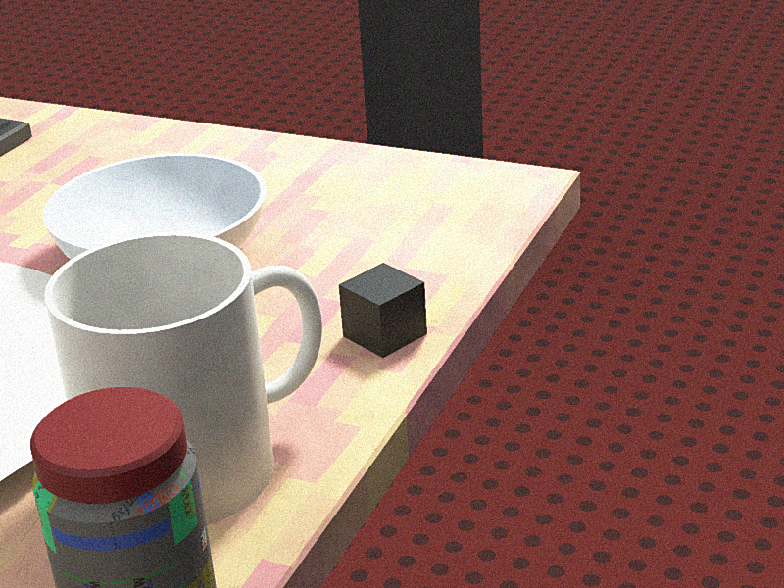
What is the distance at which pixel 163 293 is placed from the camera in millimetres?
651

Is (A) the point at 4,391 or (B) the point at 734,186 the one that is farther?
(B) the point at 734,186

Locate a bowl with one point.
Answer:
(156,201)

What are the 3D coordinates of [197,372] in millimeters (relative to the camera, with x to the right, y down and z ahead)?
(-81, 33, 578)

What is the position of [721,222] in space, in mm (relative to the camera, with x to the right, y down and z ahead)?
(622, -134, 2611)

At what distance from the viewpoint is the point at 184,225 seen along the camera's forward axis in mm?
862

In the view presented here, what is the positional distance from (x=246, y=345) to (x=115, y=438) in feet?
0.371

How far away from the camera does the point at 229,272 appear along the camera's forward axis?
63.0 centimetres

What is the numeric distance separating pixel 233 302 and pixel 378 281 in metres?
0.163

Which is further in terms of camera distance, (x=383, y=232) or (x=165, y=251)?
(x=383, y=232)

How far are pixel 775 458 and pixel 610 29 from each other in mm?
1828

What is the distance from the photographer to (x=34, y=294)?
30.71 inches

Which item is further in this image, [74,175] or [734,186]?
[734,186]

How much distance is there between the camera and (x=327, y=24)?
3.718m

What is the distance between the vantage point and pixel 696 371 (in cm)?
218.2

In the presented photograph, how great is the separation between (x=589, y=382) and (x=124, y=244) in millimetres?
1606

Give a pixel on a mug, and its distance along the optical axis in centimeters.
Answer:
(185, 352), 57.1 centimeters

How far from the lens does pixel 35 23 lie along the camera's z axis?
12.700 feet

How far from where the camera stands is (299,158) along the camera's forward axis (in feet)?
3.131
